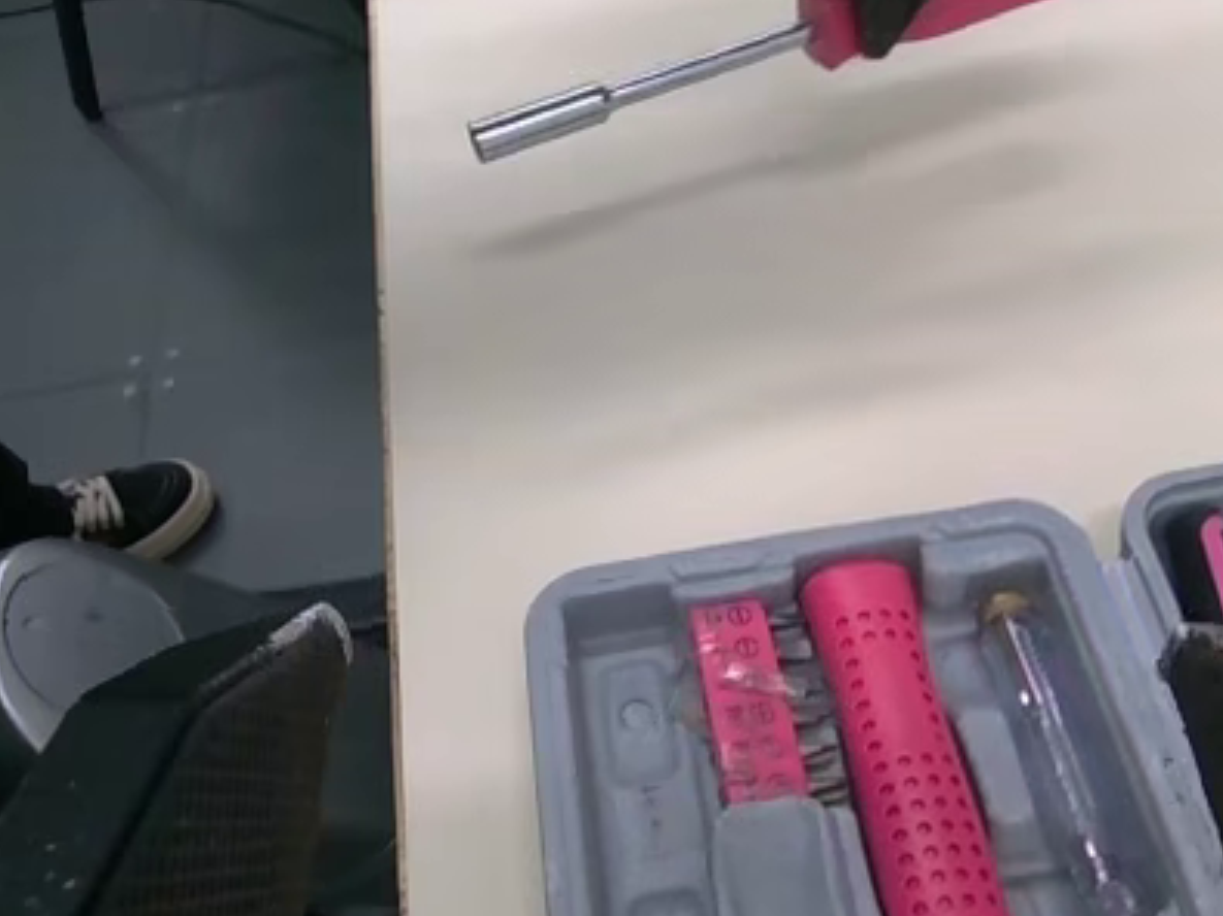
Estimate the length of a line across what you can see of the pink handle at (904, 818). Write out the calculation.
Physical size ≈ 2.2 cm
Endpoints: (864, 829), (975, 800)
Apparent size = √((975 - 864)² + (829 - 800)²) = 115 px
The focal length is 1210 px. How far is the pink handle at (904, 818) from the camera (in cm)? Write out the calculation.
Depth = focal length × physical size / apparent size = 1210 × 2.2 / 115 = 23.1 cm
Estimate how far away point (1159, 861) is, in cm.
21.6
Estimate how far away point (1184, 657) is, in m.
0.099
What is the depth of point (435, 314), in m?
0.339
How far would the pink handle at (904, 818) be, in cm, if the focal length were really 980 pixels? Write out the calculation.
Depth = focal length × physical size / apparent size = 980 × 2.2 / 115 = 18.7 cm
